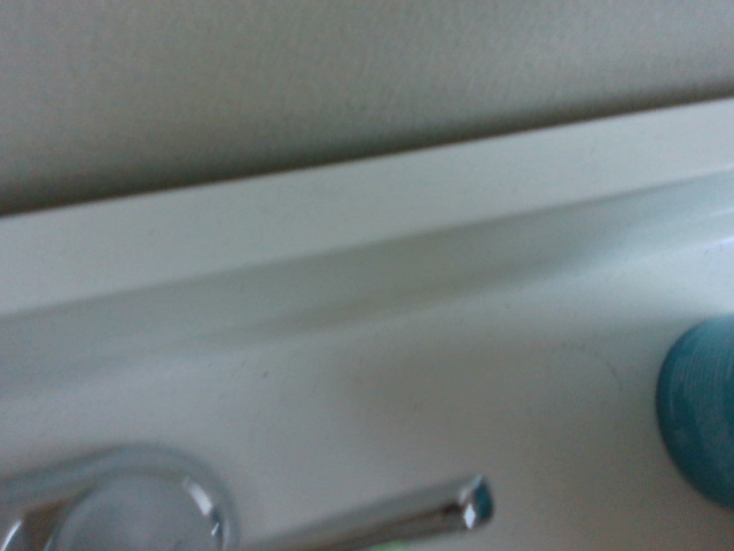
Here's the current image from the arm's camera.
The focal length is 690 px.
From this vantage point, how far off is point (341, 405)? 8.1 inches
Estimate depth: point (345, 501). 7.9 inches
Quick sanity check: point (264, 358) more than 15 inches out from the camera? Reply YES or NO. NO
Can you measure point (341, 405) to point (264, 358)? 1.1 inches
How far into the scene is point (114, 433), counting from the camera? 7.5 inches
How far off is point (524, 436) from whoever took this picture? 8.6 inches
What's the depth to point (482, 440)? 8.4 inches
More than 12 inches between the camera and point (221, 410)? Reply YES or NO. NO
